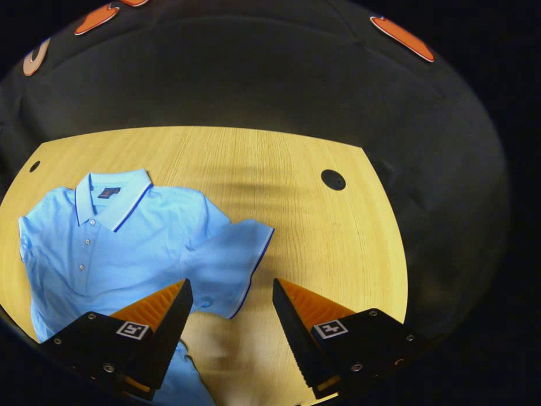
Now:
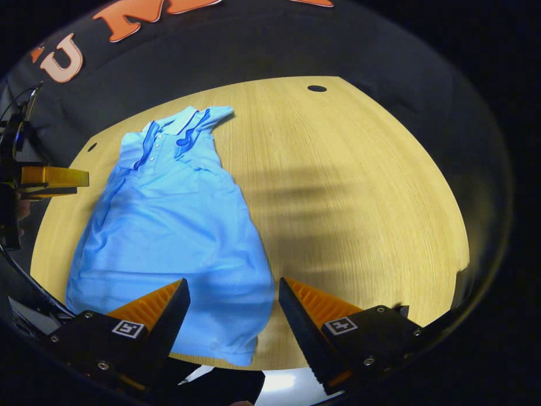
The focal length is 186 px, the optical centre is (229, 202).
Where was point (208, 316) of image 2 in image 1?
out of view
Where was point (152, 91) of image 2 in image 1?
[111, 109]
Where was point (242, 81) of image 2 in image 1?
[240, 125]
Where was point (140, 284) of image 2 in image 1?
out of view
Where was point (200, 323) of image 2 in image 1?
out of view
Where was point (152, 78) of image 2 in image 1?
[112, 91]
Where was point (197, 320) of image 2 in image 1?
out of view
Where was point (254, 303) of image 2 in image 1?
out of view
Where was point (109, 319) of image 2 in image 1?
on the gripper
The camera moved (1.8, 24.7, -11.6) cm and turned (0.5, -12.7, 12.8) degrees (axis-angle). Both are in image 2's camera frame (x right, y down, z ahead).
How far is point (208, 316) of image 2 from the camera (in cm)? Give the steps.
Same point in image 1: out of view, so can't triangulate
Estimated depth ≈ 16.0 cm
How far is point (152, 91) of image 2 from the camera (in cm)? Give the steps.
Same point in image 1: (111, 109)
Lens distortion: too large to triangulate
Estimated depth ≈ 48.3 cm
